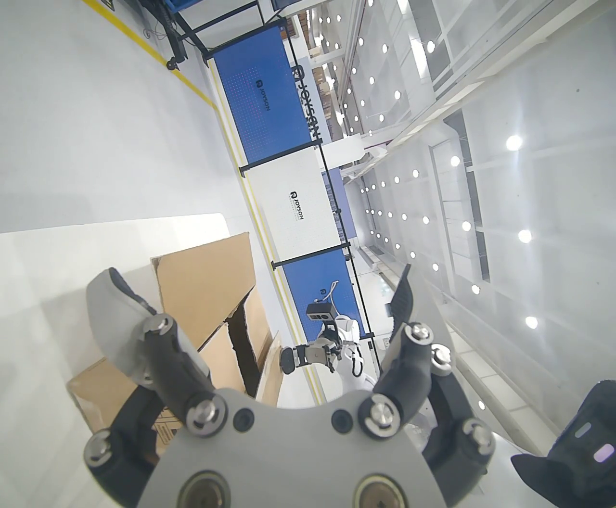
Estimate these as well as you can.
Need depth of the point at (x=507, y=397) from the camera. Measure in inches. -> 164.8
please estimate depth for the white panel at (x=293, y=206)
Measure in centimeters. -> 308.5
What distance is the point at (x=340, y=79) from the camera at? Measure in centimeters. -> 596.7
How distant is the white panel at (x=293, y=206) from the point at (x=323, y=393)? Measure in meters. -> 3.035
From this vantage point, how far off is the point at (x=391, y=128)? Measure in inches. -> 209.6
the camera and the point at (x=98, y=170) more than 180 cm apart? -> no
